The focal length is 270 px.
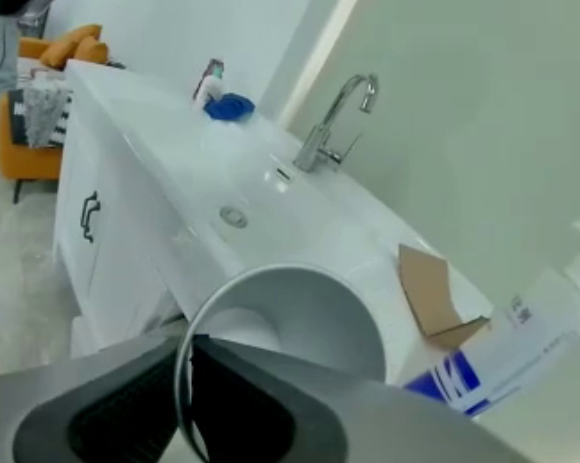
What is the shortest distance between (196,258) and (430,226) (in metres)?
0.694

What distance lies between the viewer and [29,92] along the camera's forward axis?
1.914 feet

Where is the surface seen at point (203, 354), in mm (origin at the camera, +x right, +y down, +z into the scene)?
(-29, 46, 92)

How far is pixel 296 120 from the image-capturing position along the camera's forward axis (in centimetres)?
89.3

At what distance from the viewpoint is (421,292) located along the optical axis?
0.475 m

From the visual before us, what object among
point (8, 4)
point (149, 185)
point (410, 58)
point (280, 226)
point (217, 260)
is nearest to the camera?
point (8, 4)

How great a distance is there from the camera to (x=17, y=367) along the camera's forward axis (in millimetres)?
478

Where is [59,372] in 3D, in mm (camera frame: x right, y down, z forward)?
(-62, 45, 54)

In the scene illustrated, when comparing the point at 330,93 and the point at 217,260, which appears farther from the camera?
the point at 330,93

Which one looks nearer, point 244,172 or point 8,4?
point 8,4

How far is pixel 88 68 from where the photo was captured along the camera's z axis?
0.455 m

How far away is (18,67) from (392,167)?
7.289 feet

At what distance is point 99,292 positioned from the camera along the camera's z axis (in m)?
0.513

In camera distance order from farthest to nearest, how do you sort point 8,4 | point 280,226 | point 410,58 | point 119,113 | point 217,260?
point 410,58
point 280,226
point 119,113
point 217,260
point 8,4

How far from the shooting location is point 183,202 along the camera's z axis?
0.264 meters

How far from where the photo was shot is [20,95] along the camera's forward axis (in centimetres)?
56.0

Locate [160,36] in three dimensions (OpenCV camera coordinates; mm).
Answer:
(-546, -926, 953)

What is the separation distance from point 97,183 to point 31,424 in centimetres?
56.3

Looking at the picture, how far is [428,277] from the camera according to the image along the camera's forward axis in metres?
0.507

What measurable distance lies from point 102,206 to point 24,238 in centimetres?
73.8

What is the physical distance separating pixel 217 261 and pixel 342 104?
0.492 m

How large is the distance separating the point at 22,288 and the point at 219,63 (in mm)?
1043

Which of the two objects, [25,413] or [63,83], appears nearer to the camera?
[25,413]
